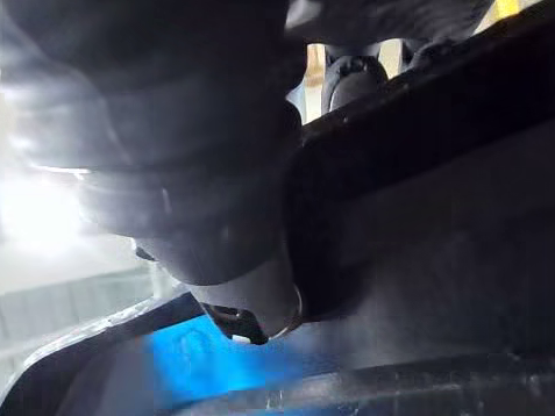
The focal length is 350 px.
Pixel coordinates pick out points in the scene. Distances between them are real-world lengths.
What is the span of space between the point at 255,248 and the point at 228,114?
31mm

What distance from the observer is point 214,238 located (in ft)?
0.234

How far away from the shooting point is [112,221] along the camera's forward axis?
68mm

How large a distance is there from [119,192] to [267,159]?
0.027 meters

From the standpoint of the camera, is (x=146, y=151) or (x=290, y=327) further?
(x=290, y=327)

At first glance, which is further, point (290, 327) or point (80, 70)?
point (290, 327)

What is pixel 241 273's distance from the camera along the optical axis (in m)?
0.079

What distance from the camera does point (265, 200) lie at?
73 mm

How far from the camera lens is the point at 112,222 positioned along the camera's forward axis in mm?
68

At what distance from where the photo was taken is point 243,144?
0.062m

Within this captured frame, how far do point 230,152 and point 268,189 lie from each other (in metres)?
0.013

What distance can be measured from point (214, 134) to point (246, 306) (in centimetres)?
4.2

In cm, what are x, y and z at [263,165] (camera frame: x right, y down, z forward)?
(-0.3, -0.8, 6.8)

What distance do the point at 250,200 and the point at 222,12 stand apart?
31 millimetres

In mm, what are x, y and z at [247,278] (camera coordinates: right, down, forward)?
(-7, 16, 79)

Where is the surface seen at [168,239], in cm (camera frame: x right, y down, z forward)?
(-2.1, 0.6, 7.0)

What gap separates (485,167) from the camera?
9.8 cm

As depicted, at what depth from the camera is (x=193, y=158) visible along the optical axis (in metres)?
0.059

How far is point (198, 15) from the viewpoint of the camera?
4.9 cm
